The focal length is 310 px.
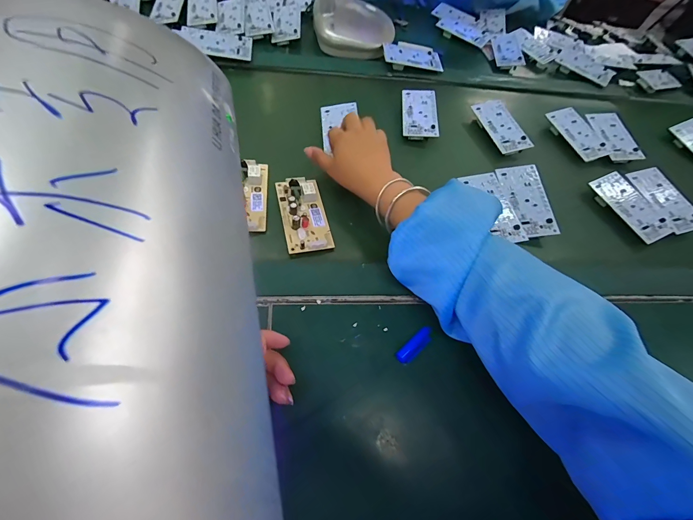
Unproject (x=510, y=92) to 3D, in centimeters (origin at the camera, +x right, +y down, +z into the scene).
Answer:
(30.4, -30.9, 58.3)

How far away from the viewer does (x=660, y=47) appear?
0.732 metres

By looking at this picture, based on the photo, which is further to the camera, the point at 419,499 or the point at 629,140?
the point at 629,140

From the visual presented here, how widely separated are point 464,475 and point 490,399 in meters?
0.089

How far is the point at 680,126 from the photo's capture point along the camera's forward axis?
0.569m

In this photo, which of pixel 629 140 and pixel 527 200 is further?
pixel 629 140

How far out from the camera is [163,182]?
12.3 centimetres

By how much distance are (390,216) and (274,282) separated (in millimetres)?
148

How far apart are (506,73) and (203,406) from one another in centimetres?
80.6

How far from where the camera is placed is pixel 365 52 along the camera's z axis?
58.8 cm

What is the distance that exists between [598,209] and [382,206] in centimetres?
35.3

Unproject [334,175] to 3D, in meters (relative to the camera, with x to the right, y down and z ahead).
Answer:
(-0.015, -0.106, 0.395)

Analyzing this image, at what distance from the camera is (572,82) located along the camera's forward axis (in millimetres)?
648

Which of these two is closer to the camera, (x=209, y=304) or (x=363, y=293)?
(x=209, y=304)

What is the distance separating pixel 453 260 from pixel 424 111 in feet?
1.077

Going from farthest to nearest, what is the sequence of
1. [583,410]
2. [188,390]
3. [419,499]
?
[419,499]
[583,410]
[188,390]

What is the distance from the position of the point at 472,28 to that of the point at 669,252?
561mm

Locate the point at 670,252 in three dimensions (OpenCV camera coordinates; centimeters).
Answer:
(45.6, -1.0, 44.4)

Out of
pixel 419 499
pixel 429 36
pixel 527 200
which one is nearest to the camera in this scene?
pixel 419 499

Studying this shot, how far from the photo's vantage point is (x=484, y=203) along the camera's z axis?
293 millimetres

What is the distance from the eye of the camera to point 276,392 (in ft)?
0.857

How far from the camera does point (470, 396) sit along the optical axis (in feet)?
1.189

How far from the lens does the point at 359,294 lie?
1.159 feet
